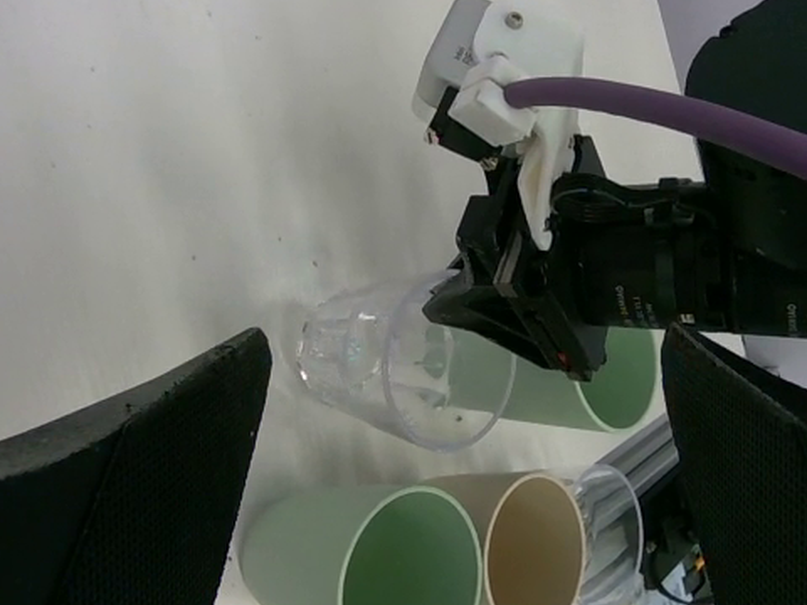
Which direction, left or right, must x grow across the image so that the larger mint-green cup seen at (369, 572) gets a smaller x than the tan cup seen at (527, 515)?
right
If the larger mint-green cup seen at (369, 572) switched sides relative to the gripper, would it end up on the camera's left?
no
